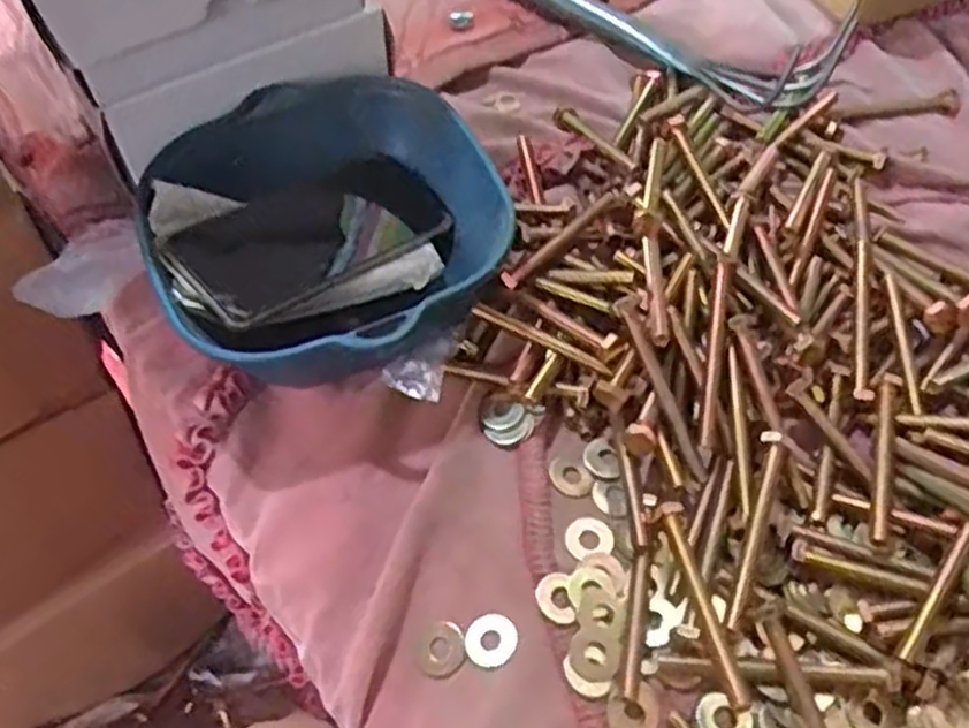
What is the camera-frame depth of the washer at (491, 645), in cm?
42.1
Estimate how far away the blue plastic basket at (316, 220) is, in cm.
50.6
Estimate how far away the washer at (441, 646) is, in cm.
42.4
